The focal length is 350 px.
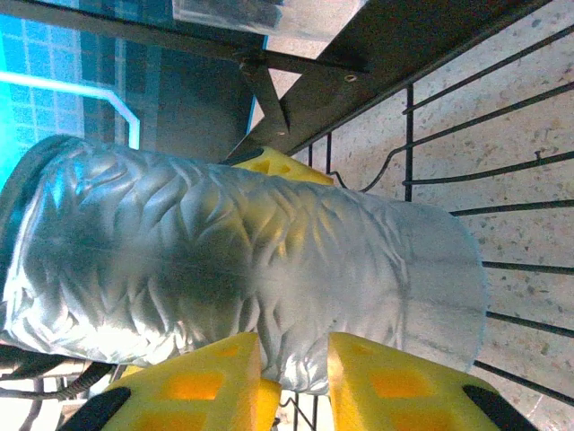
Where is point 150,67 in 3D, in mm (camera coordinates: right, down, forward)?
(-246, -269, 620)

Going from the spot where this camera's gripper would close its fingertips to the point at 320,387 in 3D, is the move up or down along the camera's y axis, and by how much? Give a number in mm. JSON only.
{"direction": "down", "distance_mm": 21}

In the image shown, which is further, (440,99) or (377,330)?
(440,99)

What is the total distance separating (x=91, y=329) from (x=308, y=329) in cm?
6.4

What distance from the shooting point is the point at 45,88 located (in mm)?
597

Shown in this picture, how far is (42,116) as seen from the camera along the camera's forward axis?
24.32 inches

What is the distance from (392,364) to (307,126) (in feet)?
0.673

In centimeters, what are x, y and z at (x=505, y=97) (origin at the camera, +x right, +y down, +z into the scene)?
(9.3, -5.2, 14.8)

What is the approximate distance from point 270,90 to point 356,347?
14.0 centimetres

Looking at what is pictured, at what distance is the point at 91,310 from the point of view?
98 millimetres

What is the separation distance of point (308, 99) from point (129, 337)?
150 millimetres

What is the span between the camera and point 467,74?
6.65 inches

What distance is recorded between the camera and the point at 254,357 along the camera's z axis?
0.082m

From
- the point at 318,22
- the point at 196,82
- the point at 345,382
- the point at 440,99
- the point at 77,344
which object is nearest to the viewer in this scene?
the point at 345,382

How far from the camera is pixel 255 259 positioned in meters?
0.110

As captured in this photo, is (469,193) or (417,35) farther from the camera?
(469,193)

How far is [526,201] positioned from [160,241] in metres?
0.135

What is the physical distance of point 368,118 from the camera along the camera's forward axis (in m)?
0.255

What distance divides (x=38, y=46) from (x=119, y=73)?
122mm

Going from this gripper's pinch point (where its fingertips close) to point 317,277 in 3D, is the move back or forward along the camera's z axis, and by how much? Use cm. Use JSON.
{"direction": "forward", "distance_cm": 2.0}

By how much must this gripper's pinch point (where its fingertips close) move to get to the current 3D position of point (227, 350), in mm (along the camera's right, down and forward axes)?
(-15, -5, -14)

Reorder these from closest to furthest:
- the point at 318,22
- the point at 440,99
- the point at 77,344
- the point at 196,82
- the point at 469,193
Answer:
the point at 77,344, the point at 469,193, the point at 440,99, the point at 318,22, the point at 196,82

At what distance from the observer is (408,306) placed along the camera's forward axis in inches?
4.74

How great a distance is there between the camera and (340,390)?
7.4 centimetres

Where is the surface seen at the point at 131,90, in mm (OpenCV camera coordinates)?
(-284, -233, 632)

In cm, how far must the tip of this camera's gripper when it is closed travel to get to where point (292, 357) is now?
2.0

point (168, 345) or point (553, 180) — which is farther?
point (553, 180)
